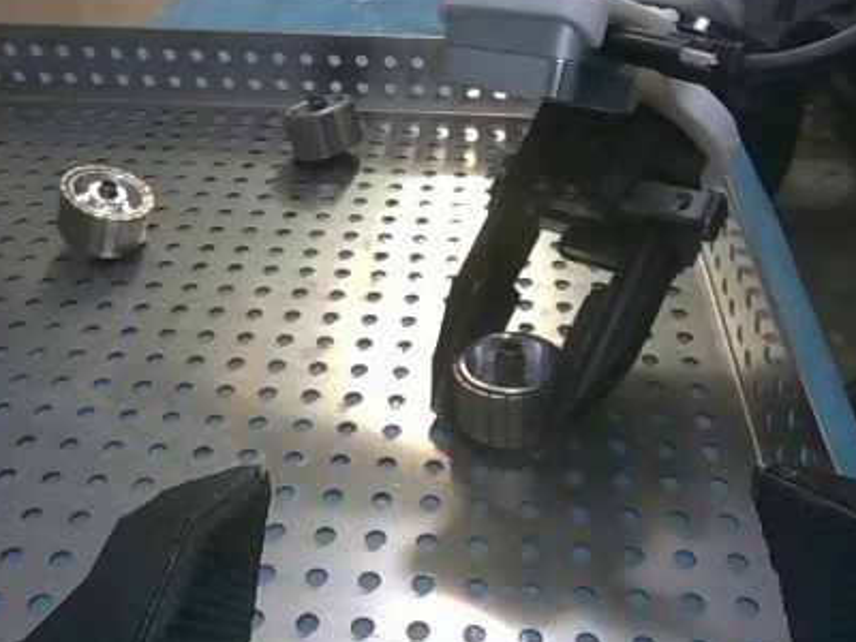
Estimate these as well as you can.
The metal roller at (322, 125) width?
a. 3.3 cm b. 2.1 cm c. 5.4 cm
a

